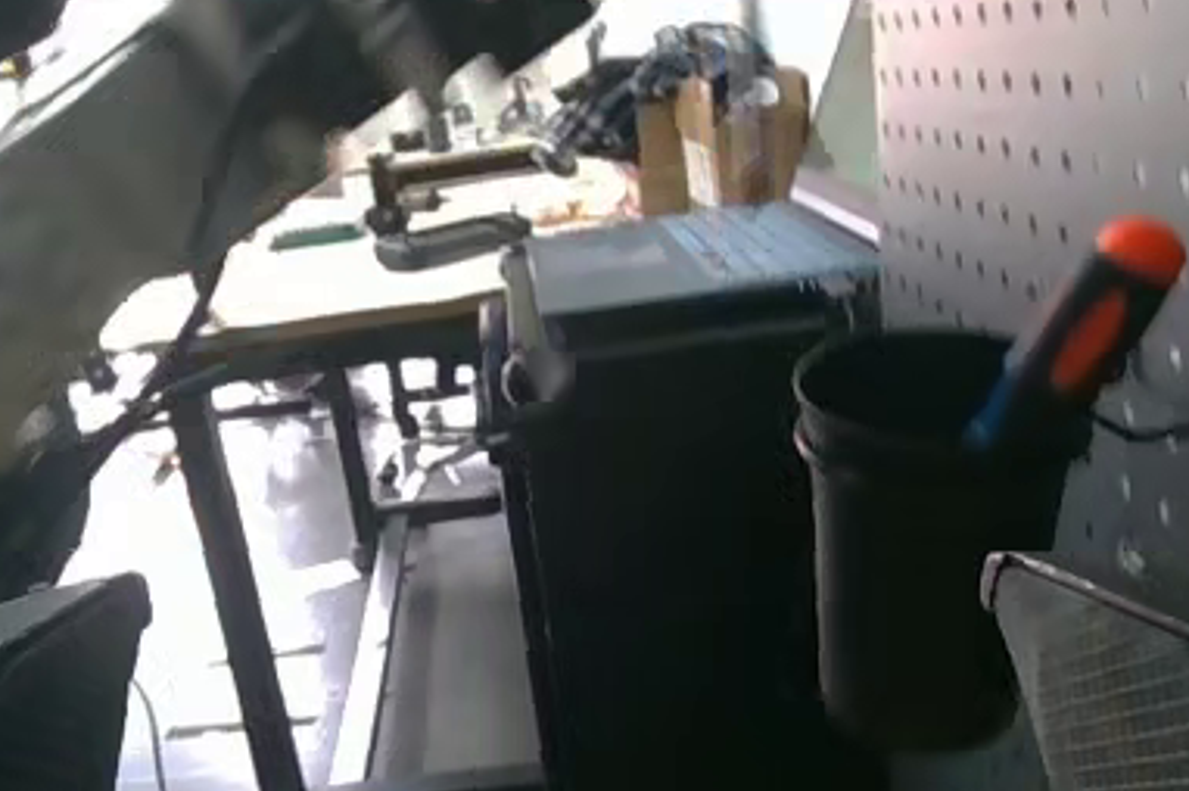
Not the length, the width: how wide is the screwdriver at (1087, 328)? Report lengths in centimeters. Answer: Approx. 2.3cm.
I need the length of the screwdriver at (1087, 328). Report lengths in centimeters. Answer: Approx. 6.5cm.
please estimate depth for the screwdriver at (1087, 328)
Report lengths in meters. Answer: Approx. 0.301m.
